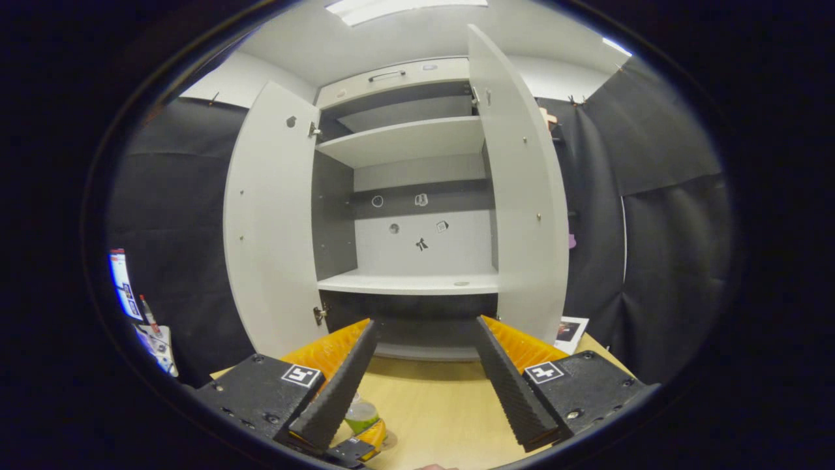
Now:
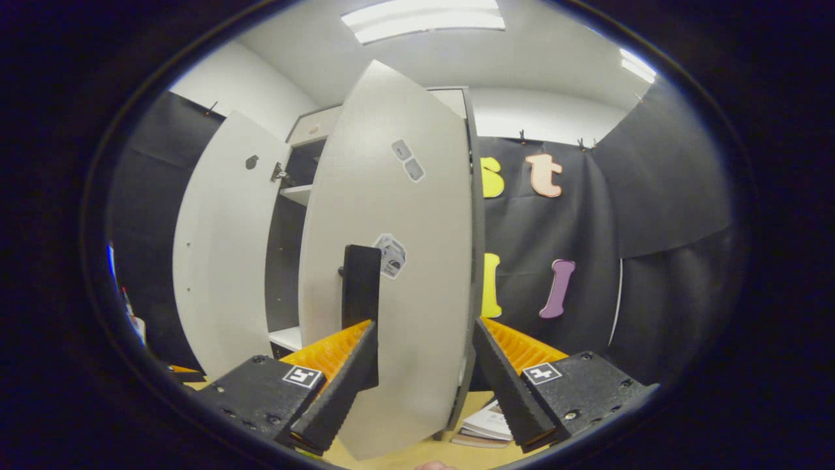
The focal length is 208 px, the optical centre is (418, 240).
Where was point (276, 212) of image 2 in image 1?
[315, 164]
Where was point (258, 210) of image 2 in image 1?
[300, 162]
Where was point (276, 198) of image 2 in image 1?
[314, 151]
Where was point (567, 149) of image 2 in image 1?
[560, 103]
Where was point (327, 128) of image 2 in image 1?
[354, 91]
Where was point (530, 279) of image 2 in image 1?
hidden
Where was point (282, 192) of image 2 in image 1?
[317, 146]
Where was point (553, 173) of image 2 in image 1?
[550, 123]
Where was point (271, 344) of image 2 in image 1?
[320, 292]
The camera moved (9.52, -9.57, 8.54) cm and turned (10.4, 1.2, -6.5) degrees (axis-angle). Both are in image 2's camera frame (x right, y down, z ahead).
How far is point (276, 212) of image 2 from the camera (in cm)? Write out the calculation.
Match in image 1: (315, 164)
Lens distortion: too large to triangulate
Estimated depth ≈ 45.7 cm
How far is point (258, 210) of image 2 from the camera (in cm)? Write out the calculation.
Match in image 1: (300, 162)
Lens distortion: too large to triangulate
Estimated depth ≈ 38.6 cm
